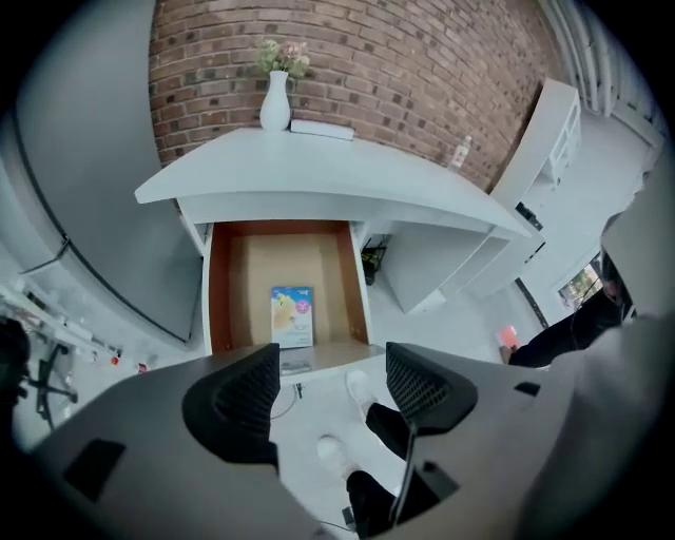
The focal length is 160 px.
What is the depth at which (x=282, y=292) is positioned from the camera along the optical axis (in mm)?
377

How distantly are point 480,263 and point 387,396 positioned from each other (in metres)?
0.920

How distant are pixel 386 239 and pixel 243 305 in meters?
1.004

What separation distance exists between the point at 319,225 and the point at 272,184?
0.234 metres

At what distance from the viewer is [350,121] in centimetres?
58.1

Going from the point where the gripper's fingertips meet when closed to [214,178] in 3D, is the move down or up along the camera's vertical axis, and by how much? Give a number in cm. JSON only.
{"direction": "up", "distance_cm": 17.4}

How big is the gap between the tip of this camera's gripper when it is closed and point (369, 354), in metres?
0.171

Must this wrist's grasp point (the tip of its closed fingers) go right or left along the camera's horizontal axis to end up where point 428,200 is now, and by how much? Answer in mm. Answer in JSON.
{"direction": "right", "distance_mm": 174}

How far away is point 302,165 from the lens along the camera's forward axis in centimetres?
24.1

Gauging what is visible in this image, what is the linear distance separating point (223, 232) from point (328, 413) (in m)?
0.869

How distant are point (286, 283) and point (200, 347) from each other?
2.462ft

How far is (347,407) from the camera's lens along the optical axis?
0.639m

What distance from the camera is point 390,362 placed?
0.263 feet

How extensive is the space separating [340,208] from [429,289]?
30.93 inches

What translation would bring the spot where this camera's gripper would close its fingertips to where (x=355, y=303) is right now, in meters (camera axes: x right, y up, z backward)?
(0.033, -0.025, -0.239)

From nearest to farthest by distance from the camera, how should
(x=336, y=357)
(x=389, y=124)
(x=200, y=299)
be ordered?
1. (x=336, y=357)
2. (x=389, y=124)
3. (x=200, y=299)

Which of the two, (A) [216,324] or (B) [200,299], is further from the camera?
(B) [200,299]

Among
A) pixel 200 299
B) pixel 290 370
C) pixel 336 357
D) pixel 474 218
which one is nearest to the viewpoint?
pixel 290 370

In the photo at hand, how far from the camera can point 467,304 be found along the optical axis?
3.955 feet

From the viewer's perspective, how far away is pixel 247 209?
194 mm

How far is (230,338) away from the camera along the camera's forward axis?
1.041 ft

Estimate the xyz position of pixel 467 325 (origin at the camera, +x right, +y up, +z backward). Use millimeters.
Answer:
(1084, -475, -1066)

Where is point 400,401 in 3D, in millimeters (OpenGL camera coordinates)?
(35, -73, -69)

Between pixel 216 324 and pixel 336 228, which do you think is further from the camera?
pixel 336 228

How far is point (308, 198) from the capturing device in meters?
0.197

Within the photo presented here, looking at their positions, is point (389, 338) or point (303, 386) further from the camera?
point (389, 338)

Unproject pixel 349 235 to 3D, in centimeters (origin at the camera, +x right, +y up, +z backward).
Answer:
(2.8, 7.5, -35.8)
